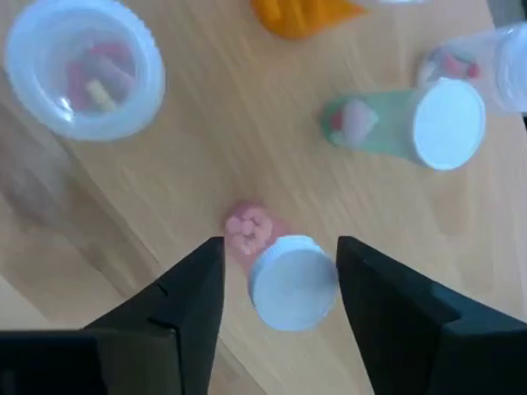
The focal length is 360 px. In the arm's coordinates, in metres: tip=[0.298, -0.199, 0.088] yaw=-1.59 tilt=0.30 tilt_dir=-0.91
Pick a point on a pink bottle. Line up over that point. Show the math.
Pink bottle: pixel (288, 267)
Spot straight below the gripper: (291, 258)
Error right in the image ≈ -0.004 m
Error up in the image ≈ 0.002 m
Image right, in the arm's axes = (cos(yaw), sin(yaw)) = (cos(-1.59), sin(-1.59)) = (-0.019, -1.000)
Image up, in the arm's axes = (-sin(yaw), cos(yaw)) = (1.000, -0.019)
Move = error right × image right + error up × image up = -0.004 × (-0.019, -1.000) + 0.002 × (1.000, -0.019) = (0.002, 0.004) m
Target = tip + move = (0.298, -0.199) + (0.002, 0.004) = (0.300, -0.195) m
Distance to move = √(0.002² + 0.004²) = 0.004 m
Lined up already (within 0.02 m)? 0.004 < 0.02, so yes
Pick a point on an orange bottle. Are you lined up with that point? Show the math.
Orange bottle: pixel (293, 18)
Spot straight below the gripper: (291, 258)
Error right in the image ≈ 0.012 m
Error up in the image ≈ 0.081 m
Image right, in the arm's axes = (cos(yaw), sin(yaw)) = (cos(-1.59), sin(-1.59)) = (-0.019, -1.000)
Image up, in the arm's axes = (-sin(yaw), cos(yaw)) = (1.000, -0.019)
Move = error right × image right + error up × image up = 0.012 × (-0.019, -1.000) + 0.081 × (1.000, -0.019) = (0.081, -0.014) m
Target = tip + move = (0.298, -0.199) + (0.081, -0.014) = (0.379, -0.213) m
Distance to move = √(0.081² + (-0.014)²) = 0.082 m
Lined up (within 0.02 m)? 0.082 ≥ 0.02, so no
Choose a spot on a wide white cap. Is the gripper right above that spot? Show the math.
Wide white cap: pixel (449, 105)
Spot straight below the gripper: (291, 258)
Error right in the image ≈ 0.043 m
Error up in the image ≈ 0.046 m
Image right, in the arm's axes = (cos(yaw), sin(yaw)) = (cos(-1.59), sin(-1.59)) = (-0.019, -1.000)
Image up, in the arm's axes = (-sin(yaw), cos(yaw)) = (1.000, -0.019)
Move = error right × image right + error up × image up = 0.043 × (-0.019, -1.000) + 0.046 × (1.000, -0.019) = (0.045, -0.044) m
Target = tip + move = (0.298, -0.199) + (0.045, -0.044) = (0.343, -0.243) m
Distance to move = √(0.045² + (-0.044)²) = 0.063 m
Lined up (within 0.02 m)? 0.063 ≥ 0.02, so no
